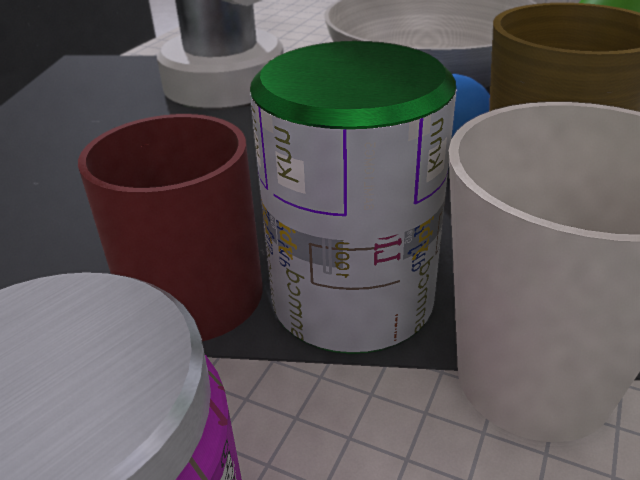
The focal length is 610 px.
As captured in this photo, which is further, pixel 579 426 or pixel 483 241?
pixel 579 426

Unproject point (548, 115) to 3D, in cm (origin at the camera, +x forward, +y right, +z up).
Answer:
(21.6, 8.2, 4.4)

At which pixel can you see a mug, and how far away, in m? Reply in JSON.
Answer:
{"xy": [181, 220], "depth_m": 0.227}

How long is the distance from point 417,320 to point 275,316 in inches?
2.55

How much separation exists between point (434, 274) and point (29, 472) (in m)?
0.181

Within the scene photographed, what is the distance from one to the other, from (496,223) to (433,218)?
0.061m

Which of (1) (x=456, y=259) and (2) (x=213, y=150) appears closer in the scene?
(1) (x=456, y=259)

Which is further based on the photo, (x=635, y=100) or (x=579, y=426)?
(x=635, y=100)

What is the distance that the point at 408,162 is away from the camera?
0.202 meters

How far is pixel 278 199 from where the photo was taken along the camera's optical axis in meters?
0.220

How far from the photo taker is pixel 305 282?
234 millimetres

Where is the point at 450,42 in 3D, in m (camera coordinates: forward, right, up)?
(0.525, 0.113, 0.171)

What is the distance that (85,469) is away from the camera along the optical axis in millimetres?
99

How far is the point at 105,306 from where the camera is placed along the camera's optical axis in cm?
13.2

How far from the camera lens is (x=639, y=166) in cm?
21.1

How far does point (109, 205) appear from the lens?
22.5 cm

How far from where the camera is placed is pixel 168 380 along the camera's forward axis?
0.114m

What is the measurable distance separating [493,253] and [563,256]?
2.1 centimetres
